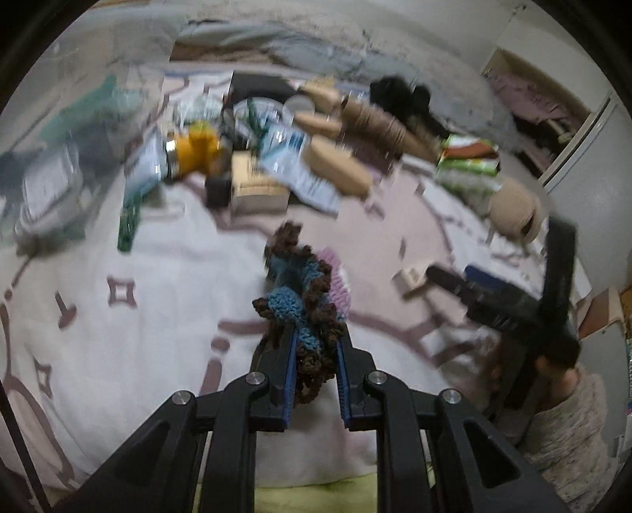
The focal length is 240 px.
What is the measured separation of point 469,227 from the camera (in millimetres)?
315

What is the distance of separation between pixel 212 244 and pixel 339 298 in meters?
0.118

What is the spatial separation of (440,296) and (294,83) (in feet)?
1.602

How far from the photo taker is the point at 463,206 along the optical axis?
352 millimetres

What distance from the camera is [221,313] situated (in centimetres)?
15.9

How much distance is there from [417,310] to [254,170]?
201 mm

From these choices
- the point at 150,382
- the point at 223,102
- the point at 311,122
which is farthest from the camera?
the point at 223,102

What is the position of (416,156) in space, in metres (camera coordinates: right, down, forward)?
(0.170, -0.188, 0.345)

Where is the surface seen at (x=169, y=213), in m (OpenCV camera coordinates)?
(-0.135, -0.053, 0.193)

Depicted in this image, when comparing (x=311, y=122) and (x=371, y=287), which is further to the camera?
(x=311, y=122)

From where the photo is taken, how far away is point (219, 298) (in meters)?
0.165

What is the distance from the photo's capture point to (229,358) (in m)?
0.140

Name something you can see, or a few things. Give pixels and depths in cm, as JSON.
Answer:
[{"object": "patterned blanket", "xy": [158, 316], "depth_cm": 14.1}]

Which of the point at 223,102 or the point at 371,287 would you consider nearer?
the point at 371,287

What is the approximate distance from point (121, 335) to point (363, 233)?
22.7cm

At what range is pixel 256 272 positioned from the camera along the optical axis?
18.6cm

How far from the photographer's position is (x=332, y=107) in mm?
313

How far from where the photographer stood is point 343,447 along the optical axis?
12.5 centimetres
